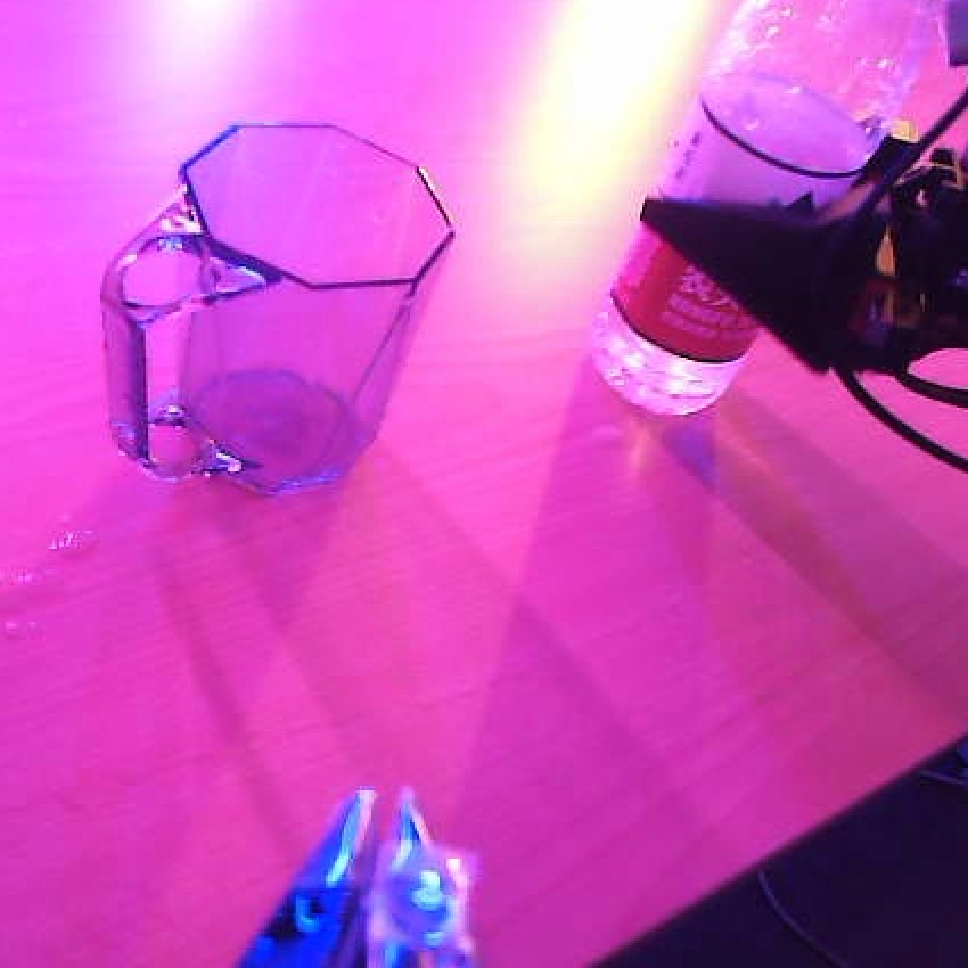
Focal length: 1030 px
A vertical line sweeps across the photo from left to right. Which does it reach last, the mug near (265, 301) or the bottle near (816, 58)?
Answer: the bottle
After mirroring the image top-to-bottom, is the bottle near (816, 58) on the left or right side?
Answer: right
Which of the image's two halves, right or left, should you print if you want the mug in the print?
Answer: left
If you read the image row by row starting at the bottom edge, which of the mug or the bottle near (816, 58) comes up first?
Answer: the mug
Printing this photo line by line beginning at the top, would the bottle near (816, 58) start printing earlier than the mug?
Answer: yes
